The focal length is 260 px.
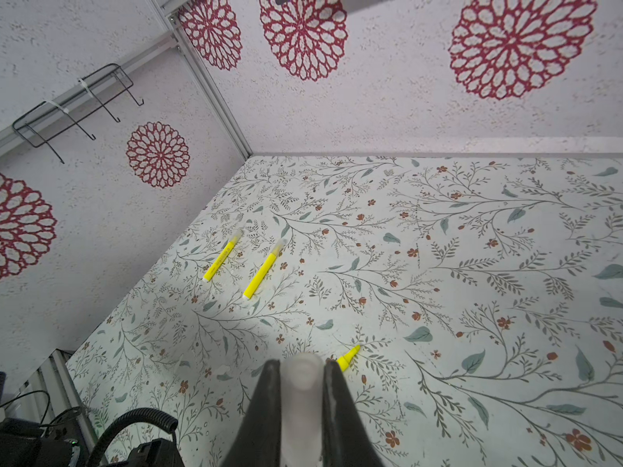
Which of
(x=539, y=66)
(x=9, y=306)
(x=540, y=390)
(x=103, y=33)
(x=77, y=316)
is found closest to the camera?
(x=540, y=390)

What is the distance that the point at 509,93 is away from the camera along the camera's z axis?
17.67 inches

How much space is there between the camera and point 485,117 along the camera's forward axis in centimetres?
49.2

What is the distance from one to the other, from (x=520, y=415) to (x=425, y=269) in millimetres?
180

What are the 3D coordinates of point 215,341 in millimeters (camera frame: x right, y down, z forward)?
(-169, 178, 459)

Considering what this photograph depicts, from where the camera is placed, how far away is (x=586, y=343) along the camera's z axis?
28.8 centimetres

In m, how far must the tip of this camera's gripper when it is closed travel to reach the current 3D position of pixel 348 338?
0.304

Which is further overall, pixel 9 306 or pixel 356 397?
pixel 9 306

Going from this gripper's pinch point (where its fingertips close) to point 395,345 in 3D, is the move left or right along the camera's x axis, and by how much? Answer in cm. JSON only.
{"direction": "right", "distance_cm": 11.5}

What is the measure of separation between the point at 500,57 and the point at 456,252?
30.2 cm

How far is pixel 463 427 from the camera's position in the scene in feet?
0.922

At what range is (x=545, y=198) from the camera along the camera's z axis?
1.319ft

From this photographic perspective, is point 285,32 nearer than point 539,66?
No

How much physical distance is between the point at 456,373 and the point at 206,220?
0.649 metres

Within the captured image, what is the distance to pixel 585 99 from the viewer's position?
16.07 inches

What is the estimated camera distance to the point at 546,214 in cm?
38.8

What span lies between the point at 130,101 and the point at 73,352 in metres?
0.615

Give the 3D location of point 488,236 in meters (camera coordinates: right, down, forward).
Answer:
(0.262, 0.003, 0.398)

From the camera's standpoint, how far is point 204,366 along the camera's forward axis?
0.437 meters

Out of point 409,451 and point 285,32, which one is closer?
point 409,451

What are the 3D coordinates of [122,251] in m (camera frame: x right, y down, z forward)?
(-0.516, 0.044, 0.694)

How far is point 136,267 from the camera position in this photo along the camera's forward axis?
0.728 m

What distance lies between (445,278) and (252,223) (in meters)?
0.432

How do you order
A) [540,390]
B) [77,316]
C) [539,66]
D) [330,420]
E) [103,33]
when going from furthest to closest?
[77,316]
[103,33]
[539,66]
[540,390]
[330,420]

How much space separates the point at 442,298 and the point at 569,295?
0.436ft

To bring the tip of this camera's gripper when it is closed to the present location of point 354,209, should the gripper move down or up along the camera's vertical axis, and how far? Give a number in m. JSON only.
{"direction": "up", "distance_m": 0.095}

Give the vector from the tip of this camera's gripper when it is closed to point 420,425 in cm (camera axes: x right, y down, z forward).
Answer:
(12.2, 14.7, 19.8)
